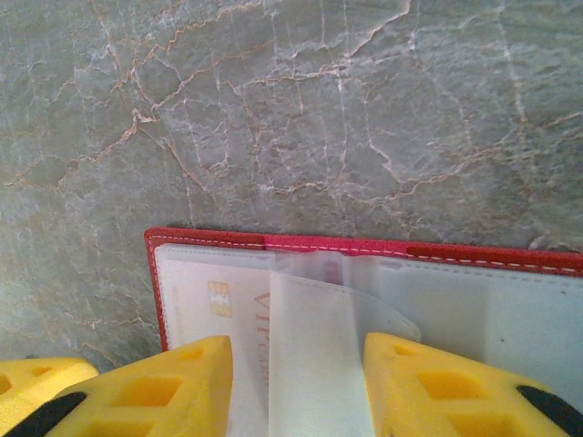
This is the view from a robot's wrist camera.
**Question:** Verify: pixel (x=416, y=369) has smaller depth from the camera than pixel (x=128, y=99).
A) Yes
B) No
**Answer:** A

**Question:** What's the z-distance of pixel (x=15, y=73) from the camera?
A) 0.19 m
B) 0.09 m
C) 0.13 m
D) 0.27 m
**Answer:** A

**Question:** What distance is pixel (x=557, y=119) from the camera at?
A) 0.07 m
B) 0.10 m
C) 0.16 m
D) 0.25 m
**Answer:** A

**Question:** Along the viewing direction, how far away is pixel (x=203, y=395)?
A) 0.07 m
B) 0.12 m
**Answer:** A

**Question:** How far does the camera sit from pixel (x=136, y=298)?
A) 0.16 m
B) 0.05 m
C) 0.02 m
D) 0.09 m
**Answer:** A

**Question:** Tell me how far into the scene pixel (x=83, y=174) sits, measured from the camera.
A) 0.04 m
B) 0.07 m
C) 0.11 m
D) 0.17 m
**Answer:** D

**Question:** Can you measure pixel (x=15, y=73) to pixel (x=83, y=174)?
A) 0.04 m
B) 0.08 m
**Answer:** B

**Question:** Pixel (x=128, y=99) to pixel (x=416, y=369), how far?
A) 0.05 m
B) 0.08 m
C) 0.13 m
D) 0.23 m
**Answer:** C

